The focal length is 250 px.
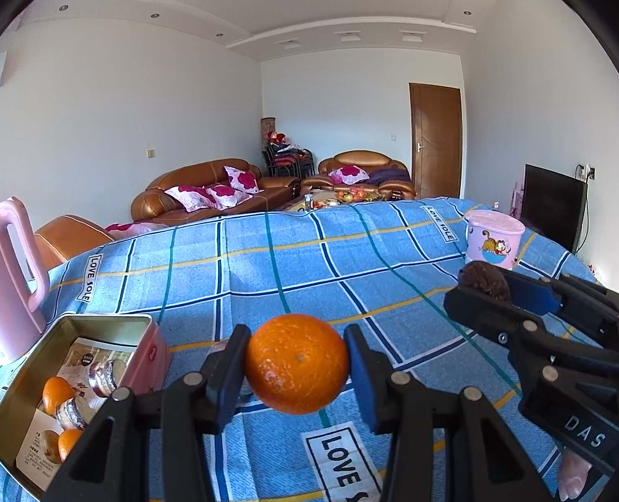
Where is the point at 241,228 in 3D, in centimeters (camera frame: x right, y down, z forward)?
(-10.5, -3.6, 38.0)

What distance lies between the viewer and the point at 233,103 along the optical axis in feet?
10.660

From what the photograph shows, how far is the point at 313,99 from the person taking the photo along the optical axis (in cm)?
371.7

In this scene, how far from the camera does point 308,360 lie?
0.089m

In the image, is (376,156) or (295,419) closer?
(295,419)

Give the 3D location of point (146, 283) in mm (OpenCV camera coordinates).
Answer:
(-232, 43, 303)

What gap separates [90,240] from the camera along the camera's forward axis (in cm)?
76.6

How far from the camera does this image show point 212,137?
9.782 ft

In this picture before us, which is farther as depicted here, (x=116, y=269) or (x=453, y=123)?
(x=453, y=123)

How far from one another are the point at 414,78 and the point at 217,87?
3029 mm

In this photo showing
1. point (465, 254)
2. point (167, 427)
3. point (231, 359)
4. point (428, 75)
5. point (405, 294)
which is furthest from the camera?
point (428, 75)

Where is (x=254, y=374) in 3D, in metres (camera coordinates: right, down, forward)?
(-0.021, 0.048, 0.089)

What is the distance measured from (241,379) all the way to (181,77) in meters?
3.447

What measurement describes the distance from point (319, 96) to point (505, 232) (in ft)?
14.018

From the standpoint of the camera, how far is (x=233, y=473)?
0.340 feet

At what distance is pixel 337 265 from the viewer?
0.350m

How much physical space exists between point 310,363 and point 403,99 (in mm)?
4371

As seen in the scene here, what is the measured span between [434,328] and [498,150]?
354.4 centimetres

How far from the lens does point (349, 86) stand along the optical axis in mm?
3476

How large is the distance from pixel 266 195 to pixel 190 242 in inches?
100.20

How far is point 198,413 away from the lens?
59mm

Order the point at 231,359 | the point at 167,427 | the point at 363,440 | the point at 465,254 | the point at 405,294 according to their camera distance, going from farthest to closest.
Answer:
1. the point at 465,254
2. the point at 405,294
3. the point at 363,440
4. the point at 231,359
5. the point at 167,427

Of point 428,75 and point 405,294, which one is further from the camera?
point 428,75
